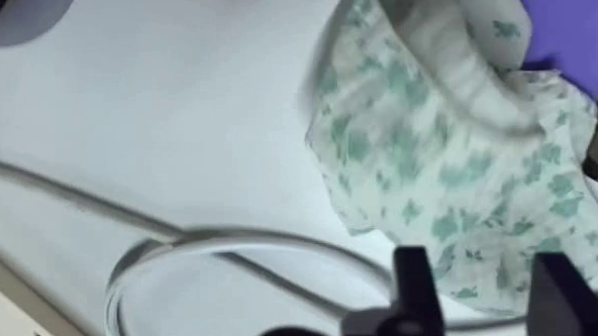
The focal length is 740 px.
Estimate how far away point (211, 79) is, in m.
0.413
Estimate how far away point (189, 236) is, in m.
0.449
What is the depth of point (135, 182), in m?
0.440
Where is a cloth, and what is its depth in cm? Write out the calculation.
Location: (451, 134)
Edges: (343, 220), (553, 70)
Apparent size = √((553 − 343)² + (220 − 70)²) = 258 px
Real size ≈ 14.3 cm
Distance = focal length × real size ÷ apparent size = 740 × 14.3 ÷ 258 = 41.0 cm
